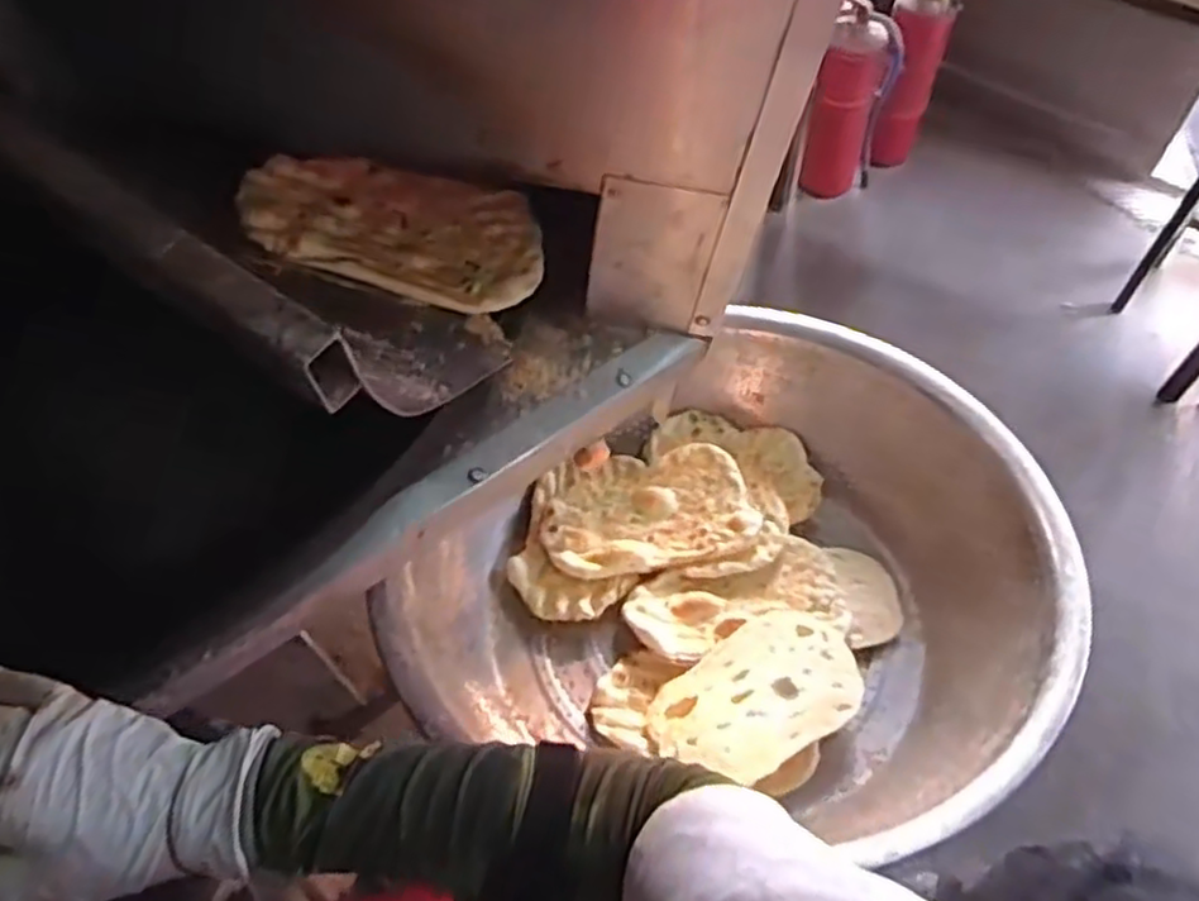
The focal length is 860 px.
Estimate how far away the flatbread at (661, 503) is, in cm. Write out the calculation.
Edge pixels: (536, 530), (748, 495)
True size ~ 26.3 cm
Apparent size = sqrt((748 - 536)**2 + (530 - 495)**2) = 215 px
Distance from the camera = focal length * true size / apparent size = 860 * 26.3 / 215 = 105.2 cm
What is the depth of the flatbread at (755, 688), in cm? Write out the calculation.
Edge pixels: (658, 755), (842, 633)
True size ~ 22.9 cm
Apparent size = sqrt((842 - 658)**2 + (755 - 633)**2) = 221 px
Distance from the camera = focal length * true size / apparent size = 860 * 22.9 / 221 = 89.1 cm
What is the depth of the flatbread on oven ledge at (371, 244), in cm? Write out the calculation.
Edge pixels: (234, 198), (544, 263)
True size ~ 26.4 cm
Apparent size = sqrt((544 - 234)**2 + (263 - 198)**2) = 317 px
Distance from the camera = focal length * true size / apparent size = 860 * 26.4 / 317 = 71.6 cm
